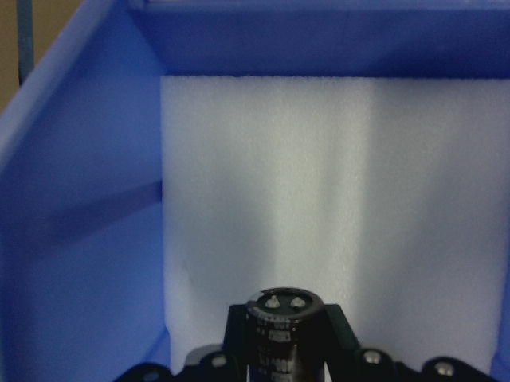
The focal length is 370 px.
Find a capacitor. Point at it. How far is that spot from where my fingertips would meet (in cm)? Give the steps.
Where the fingertips would meet: pixel (284, 326), depth ≈ 16.0 cm
Capacitor: pixel (284, 316), depth ≈ 12.9 cm
Forward = object depth - fingertip depth = 12.9 - 16.0 = -3.1 cm
Right of the fingertips ≈ -0.2 cm
Down from the fingertips ≈ -1.5 cm
Straight-line distance = √(forward² + right² + down²) = √((-3.1)² + (-0.2)² + (-1.5)²) = 3.4 cm
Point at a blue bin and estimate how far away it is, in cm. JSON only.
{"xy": [82, 224], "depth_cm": 13.6}
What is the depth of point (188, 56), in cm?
17.8
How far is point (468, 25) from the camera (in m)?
0.144
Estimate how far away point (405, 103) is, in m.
0.184
